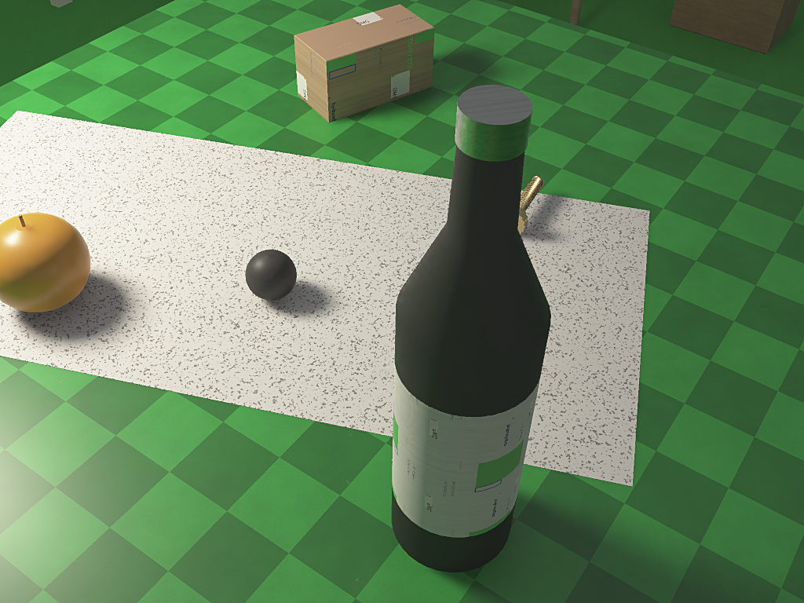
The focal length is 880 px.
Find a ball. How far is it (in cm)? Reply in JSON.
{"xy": [271, 275], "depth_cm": 67.1}
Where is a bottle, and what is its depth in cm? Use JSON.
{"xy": [469, 350], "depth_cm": 40.1}
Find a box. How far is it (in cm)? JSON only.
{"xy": [364, 61], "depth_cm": 86.3}
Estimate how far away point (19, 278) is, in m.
0.637
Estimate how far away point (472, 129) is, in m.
0.346
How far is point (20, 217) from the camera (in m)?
0.641
